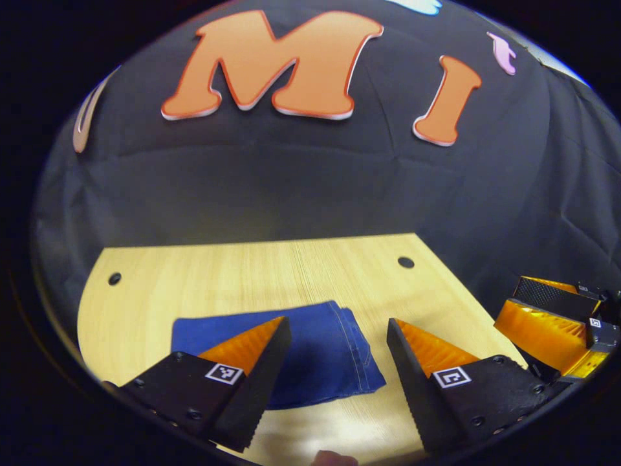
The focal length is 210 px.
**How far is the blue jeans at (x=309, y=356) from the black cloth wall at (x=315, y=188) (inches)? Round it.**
15

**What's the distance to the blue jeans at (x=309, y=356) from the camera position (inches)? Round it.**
11

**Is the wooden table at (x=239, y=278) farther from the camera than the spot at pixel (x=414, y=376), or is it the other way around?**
wooden table at (x=239, y=278)

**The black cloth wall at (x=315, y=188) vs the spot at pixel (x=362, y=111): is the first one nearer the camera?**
no

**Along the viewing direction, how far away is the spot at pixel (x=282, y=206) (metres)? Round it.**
0.45

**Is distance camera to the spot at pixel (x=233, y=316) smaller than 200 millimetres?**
no

